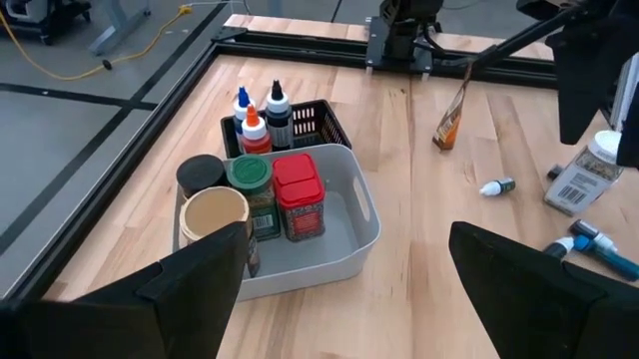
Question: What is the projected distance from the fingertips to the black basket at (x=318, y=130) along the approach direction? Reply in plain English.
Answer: The fingertips would draw even with the black basket at (x=318, y=130) after a forward move of 0.401 meters.

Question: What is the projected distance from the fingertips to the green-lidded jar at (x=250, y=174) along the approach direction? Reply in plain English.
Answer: The fingertips would draw even with the green-lidded jar at (x=250, y=174) after a forward move of 0.196 meters.

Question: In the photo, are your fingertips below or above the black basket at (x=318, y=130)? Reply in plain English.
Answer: In the photo, the fingertips are below the black basket at (x=318, y=130).

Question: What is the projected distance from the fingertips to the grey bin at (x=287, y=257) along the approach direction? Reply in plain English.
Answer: The fingertips would draw even with the grey bin at (x=287, y=257) after a forward move of 0.222 meters.

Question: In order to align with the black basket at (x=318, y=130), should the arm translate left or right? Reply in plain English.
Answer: Aligning the TCP with the black basket at (x=318, y=130) requires a shift to the left.

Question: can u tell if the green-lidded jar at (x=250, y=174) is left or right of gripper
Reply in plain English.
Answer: In the photo, the green-lidded jar at (x=250, y=174) is found to the left of the gripper.

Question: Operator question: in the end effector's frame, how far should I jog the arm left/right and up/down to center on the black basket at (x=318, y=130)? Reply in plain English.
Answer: To center the black basket at (x=318, y=130) on the tool axis, the gripper moves 0.018 meters to the left and 0.039 meters down.

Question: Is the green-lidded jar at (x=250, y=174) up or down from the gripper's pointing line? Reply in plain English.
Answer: For pointing at the green-lidded jar at (x=250, y=174), the required vertical shift in the gripper's own frame is down.

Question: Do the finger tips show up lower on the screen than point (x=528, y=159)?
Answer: Yes.

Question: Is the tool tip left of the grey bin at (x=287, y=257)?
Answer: no

